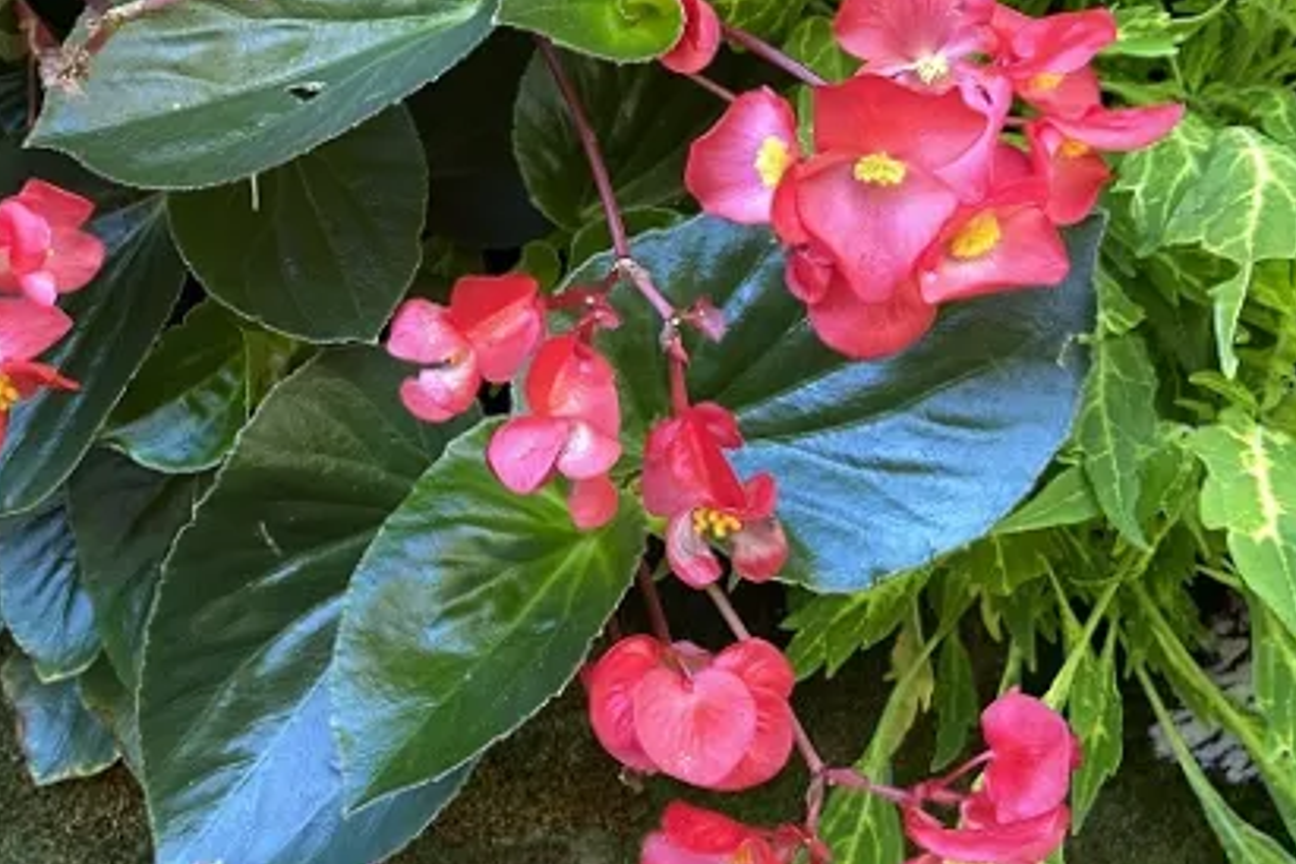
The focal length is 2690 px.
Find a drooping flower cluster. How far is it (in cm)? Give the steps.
Pixel: (925, 149)
Opposite edges: (786, 244), (1114, 23)
Span in the image = √((1114 − 786)² + (244 − 23)²) = 396 px
Real span ≈ 9.8 cm
Depth = focal length × real span / span in the image = 2690 × 9.8 / 396 = 66.6 cm
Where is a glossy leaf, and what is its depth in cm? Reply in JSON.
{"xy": [279, 641], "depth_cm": 80.3}
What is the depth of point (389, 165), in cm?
80.1
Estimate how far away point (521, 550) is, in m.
0.755
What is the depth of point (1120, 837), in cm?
98.8
